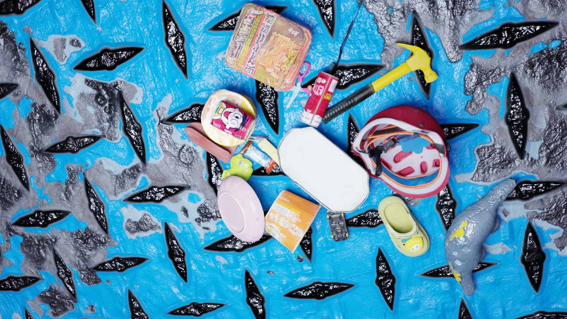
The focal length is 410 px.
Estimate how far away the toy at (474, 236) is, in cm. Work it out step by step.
Edge pixels: (510, 178), (464, 294)
Real size parallel to the image plane ≈ 32.9 cm
Size in the image = √((510 − 464)² + (294 − 178)²) = 125 px
Depth = focal length × real size / size in the image = 410 × 32.9 / 125 = 107.9 cm
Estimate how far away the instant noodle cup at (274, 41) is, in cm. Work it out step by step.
Edge pixels: (233, 30), (303, 62)
Real size parallel to the image plane ≈ 19.0 cm
Size in the image = √((303 − 233)² + (62 − 30)²) = 77 px
Depth = focal length × real size / size in the image = 410 × 19.0 / 77 = 101.2 cm
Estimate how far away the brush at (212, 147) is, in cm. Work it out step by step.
Edge pixels: (186, 126), (232, 155)
Real size parallel to the image plane ≈ 14.7 cm
Size in the image = √((232 − 186)² + (155 − 126)²) = 54 px
Depth = focal length × real size / size in the image = 410 × 14.7 / 54 = 111.6 cm
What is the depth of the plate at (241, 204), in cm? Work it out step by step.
Edge pixels: (226, 177), (257, 240)
Real size parallel to the image plane ≈ 19.1 cm
Size in the image = √((257 − 226)² + (240 − 177)²) = 70 px
Depth = focal length × real size / size in the image = 410 × 19.1 / 70 = 111.9 cm
